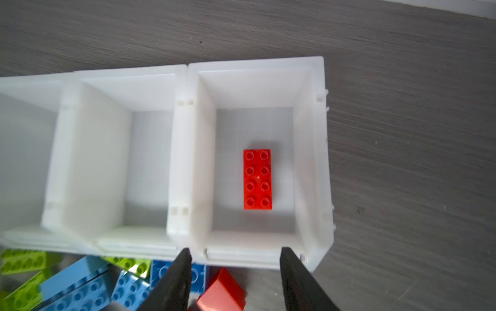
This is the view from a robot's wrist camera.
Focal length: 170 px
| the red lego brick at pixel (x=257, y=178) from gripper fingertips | 10 cm |
